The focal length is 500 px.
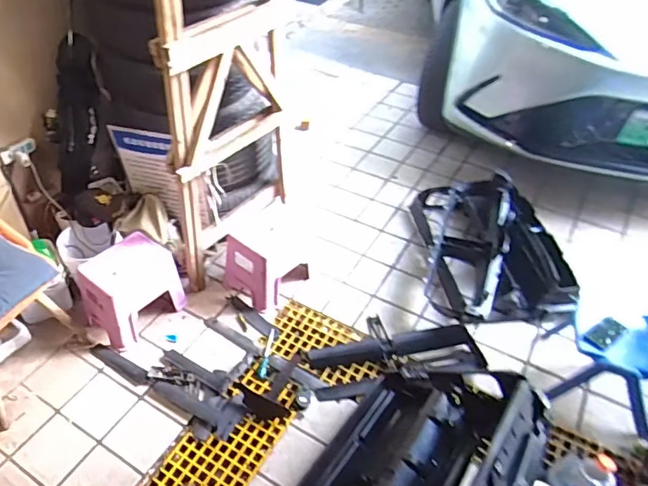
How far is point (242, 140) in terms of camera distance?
1984 mm

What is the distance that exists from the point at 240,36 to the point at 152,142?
0.534 metres

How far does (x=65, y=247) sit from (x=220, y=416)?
1.015m

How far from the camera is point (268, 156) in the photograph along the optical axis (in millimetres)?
2485

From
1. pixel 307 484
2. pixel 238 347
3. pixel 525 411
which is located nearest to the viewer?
pixel 525 411

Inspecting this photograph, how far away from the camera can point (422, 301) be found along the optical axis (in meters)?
2.213

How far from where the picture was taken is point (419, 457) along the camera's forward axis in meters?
1.410

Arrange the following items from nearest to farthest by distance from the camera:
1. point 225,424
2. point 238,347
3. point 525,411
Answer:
point 525,411
point 225,424
point 238,347

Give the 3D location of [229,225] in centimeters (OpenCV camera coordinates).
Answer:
(-41.7, -7.3, 213.5)

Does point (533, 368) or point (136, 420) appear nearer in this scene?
point (136, 420)

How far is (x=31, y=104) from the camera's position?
200.8cm

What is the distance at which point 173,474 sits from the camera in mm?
1512

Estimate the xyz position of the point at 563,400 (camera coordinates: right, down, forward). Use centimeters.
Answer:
(88.7, 60.4, 196.3)

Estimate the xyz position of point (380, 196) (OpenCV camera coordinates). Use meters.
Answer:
(0.297, -0.251, 2.918)

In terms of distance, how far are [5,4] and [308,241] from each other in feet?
5.046

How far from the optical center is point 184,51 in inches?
63.75

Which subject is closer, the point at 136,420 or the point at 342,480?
the point at 342,480

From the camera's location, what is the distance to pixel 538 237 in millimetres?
2330

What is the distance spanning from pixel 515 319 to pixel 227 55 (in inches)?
61.75

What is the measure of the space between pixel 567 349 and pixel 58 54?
236.5 cm

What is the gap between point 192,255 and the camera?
2.037 meters

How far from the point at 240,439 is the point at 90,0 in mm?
1823

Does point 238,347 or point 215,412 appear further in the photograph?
point 238,347
